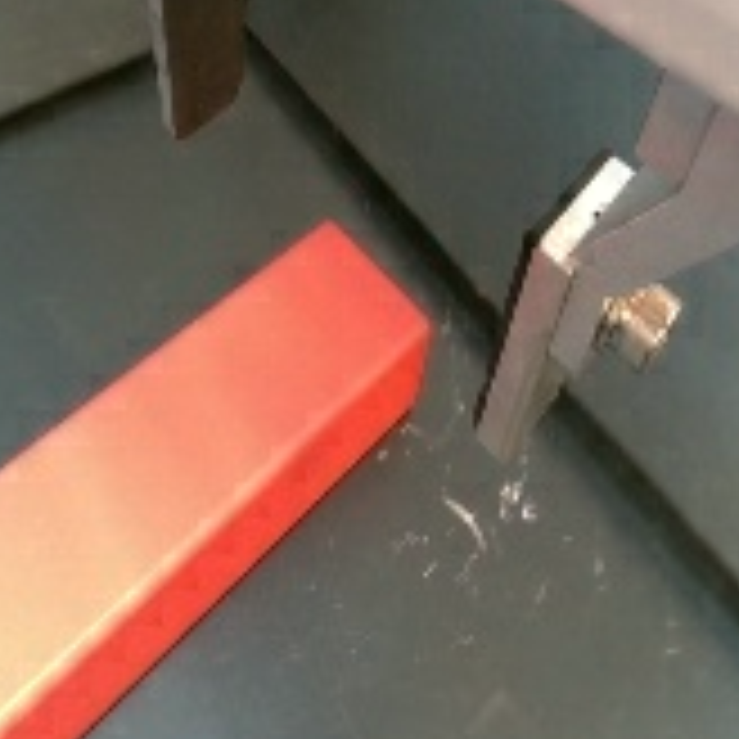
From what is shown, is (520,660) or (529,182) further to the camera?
(529,182)

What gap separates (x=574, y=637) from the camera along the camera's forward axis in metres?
0.176

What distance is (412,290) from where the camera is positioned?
22.7 cm

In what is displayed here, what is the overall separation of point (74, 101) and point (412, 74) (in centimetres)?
12.4

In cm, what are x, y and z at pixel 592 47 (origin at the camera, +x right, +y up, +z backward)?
(6.4, 6.9, -21.0)

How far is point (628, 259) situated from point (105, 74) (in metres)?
0.211

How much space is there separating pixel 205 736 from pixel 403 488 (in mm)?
70

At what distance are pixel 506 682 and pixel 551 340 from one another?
0.255 ft

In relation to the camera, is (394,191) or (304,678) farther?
(394,191)

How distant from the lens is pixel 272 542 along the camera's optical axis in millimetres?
171

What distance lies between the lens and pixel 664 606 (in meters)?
0.185

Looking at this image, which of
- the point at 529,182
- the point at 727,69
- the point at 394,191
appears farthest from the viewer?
the point at 394,191

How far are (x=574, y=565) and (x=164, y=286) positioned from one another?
0.430ft

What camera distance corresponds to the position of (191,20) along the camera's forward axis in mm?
153

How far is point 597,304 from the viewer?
10.9 cm

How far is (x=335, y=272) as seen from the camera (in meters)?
0.189

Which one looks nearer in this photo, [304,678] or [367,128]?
[304,678]

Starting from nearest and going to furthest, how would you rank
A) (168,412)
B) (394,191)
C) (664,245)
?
(664,245) < (168,412) < (394,191)

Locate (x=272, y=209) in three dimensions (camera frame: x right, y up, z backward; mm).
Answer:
(-33, 40, -236)

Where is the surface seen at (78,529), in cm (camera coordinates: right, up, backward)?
(-6.1, -2.5, -14.1)

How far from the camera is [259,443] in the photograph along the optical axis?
0.159 m

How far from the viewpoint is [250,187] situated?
24.0cm

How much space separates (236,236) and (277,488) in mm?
89
